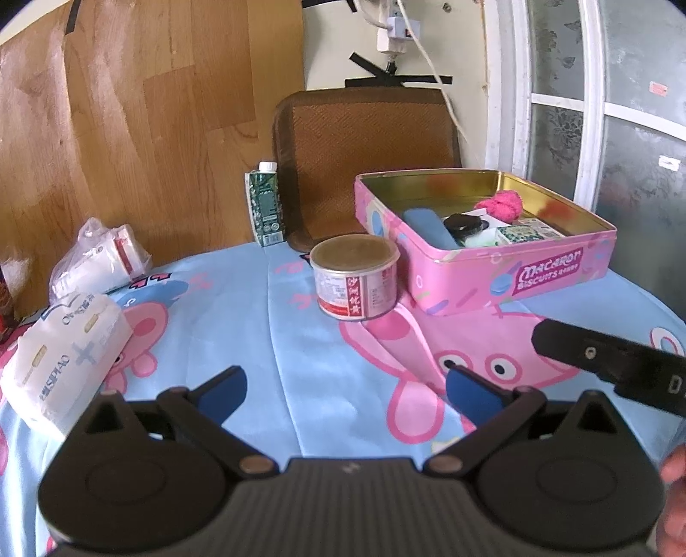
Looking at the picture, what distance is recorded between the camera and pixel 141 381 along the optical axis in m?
0.24

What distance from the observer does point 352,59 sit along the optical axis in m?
0.45

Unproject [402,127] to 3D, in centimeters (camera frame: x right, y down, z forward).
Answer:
(9.3, -30.1, 51.5)

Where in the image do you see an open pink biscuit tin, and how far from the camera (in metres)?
[510,274], 0.289 metres

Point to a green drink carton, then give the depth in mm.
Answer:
(264, 210), 466 mm

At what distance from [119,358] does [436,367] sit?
0.31 m

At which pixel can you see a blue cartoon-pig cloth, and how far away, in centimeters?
(279, 343), 27.9 centimeters

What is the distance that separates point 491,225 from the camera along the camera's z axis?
393mm

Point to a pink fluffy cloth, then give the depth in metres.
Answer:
(502, 204), 0.449 metres

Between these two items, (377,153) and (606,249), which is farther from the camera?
(377,153)

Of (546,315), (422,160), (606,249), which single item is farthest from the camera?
(422,160)

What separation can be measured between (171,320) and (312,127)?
365 mm

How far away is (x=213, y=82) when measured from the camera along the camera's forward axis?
1.248 feet

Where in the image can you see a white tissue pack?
(64, 364)

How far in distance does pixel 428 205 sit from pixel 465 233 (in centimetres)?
19.0

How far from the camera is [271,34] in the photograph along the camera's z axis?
1.182 ft

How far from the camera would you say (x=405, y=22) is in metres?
0.36

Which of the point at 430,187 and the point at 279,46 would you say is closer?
the point at 279,46

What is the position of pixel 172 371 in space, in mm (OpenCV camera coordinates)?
(-160, 69, 249)

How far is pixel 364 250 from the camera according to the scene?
12.04 inches

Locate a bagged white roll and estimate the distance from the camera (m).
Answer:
(99, 262), 0.353 m

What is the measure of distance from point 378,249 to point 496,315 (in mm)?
134

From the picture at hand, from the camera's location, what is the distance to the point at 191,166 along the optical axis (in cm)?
44.7
